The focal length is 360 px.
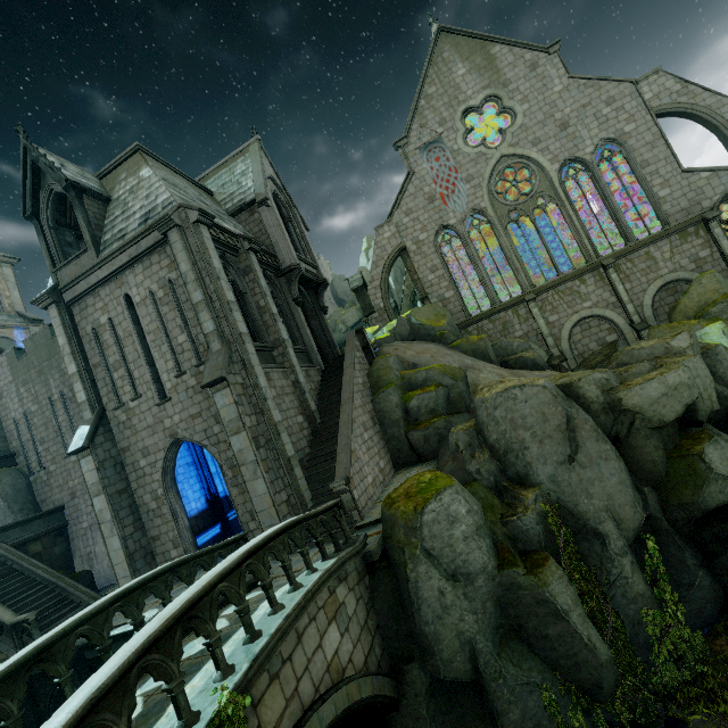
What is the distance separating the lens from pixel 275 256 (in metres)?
19.8

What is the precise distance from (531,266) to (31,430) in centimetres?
6145

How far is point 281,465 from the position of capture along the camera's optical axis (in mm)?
12352

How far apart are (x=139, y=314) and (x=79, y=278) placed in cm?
325

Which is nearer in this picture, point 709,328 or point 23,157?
point 23,157

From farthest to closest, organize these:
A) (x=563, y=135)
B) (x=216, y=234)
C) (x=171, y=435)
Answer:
(x=563, y=135) > (x=216, y=234) > (x=171, y=435)

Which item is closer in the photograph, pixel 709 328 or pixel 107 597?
pixel 107 597

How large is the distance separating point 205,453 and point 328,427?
287 inches

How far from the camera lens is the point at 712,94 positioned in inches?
849

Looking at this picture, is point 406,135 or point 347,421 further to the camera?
point 406,135

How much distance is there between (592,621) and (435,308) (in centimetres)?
1861

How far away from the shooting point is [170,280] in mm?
13961

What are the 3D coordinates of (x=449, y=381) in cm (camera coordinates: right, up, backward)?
(405, -83, -1716)

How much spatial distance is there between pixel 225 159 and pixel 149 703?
85.4 ft

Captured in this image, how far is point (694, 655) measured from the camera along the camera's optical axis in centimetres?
927

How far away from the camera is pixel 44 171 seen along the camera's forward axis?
15.1 meters

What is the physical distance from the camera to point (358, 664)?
7.27 m

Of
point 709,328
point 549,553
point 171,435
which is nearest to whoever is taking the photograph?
point 549,553

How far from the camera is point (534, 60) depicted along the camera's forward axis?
2436 centimetres

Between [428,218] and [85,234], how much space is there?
805 inches

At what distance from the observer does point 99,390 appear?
14992 mm

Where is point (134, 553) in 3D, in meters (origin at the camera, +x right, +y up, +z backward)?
(-8.58, -7.09, -13.62)

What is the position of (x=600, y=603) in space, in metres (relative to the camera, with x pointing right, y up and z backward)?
(5.85, -5.94, -9.02)
